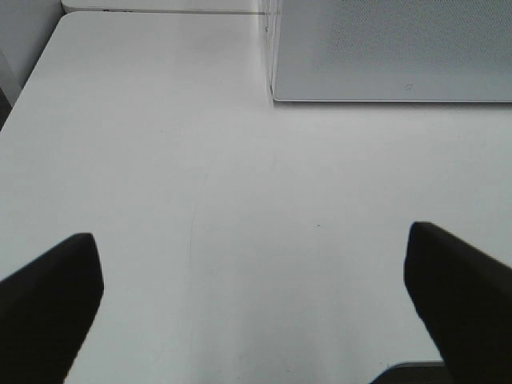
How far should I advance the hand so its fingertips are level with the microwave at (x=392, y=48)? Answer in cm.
Approximately 39.3 centimeters.

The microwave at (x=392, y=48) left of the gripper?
no

